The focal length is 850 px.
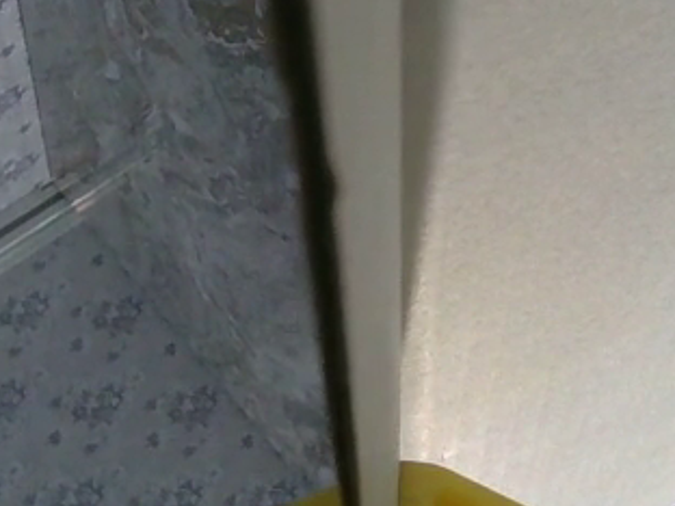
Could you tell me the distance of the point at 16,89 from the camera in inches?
26.10

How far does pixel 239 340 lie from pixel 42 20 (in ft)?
0.90

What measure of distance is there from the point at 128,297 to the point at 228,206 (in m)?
0.38

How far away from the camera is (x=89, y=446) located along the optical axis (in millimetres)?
789

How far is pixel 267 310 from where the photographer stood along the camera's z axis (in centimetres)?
56.2

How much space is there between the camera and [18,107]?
68.3 cm

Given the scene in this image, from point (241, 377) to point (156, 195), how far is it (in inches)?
7.84

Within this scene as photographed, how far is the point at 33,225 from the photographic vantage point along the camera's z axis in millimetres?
835

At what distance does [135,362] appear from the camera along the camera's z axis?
82.3cm

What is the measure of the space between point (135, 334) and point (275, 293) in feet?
1.14

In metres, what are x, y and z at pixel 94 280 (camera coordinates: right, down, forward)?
(-0.238, 0.025, 0.843)

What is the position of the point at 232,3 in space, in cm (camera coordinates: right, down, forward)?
(-4.4, -10.5, 34.9)

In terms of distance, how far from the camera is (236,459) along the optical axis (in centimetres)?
81.0

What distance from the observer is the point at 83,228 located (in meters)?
0.86

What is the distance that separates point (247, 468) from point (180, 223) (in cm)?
31.0

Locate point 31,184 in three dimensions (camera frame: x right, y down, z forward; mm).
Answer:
(-290, -66, 811)

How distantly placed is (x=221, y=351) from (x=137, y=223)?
130mm

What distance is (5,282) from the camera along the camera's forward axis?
82.6cm
